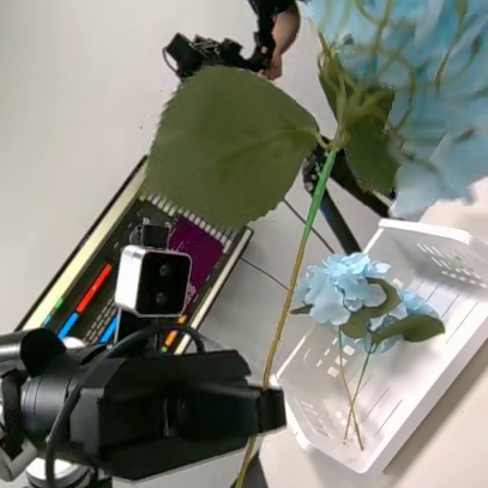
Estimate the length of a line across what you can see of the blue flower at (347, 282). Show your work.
Real span ≈ 13.5 cm
Edge pixels: (310, 304), (384, 263)
Apparent span = √((384 − 310)² + (304 − 263)²) = 85 px
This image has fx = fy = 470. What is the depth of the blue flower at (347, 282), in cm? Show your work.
Depth = focal length × real span ÷ apparent span = 470 × 13.5 ÷ 85 = 74.6 cm
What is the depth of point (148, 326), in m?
0.306
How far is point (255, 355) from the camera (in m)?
2.394
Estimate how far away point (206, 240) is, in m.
2.125
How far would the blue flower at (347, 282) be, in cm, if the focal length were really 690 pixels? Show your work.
Depth = focal length × real span ÷ apparent span = 690 × 13.5 ÷ 85 = 109.6 cm
